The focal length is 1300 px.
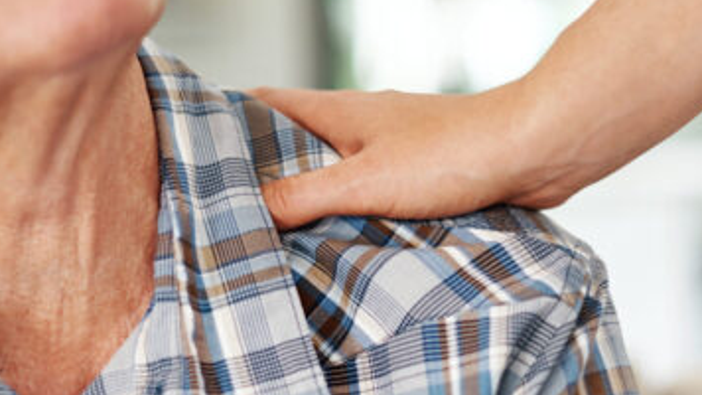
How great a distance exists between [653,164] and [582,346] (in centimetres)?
236

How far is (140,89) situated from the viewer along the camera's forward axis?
917mm

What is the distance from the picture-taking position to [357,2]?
326cm

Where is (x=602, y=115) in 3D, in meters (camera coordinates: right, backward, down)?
(0.17, -0.85, -0.05)

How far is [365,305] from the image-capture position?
33.3 inches

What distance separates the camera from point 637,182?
3.10 meters

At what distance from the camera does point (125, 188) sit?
908mm

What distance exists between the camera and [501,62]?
3168mm

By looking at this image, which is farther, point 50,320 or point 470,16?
point 470,16

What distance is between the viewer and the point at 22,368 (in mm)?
897

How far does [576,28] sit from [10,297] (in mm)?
423

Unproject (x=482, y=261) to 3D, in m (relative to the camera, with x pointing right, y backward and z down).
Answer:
(0.09, -0.85, 0.04)

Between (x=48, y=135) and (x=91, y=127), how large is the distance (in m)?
0.03

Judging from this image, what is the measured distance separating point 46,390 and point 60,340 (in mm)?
35

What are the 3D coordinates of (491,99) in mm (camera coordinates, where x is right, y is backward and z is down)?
(96, -884, -67)

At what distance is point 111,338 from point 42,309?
5cm

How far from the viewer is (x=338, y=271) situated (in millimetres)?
872

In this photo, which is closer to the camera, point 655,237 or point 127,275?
point 127,275

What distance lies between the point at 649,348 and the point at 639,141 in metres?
2.37

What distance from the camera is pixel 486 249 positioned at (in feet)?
2.82

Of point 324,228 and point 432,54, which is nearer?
point 324,228
